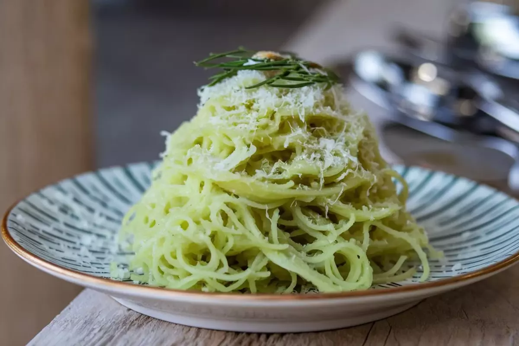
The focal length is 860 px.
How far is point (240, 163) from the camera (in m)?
0.34
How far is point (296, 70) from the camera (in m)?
0.37
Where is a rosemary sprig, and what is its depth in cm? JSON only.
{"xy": [275, 64], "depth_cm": 36.6}
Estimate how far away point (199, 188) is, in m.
0.35
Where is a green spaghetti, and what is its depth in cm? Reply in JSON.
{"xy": [272, 194], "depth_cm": 33.8}
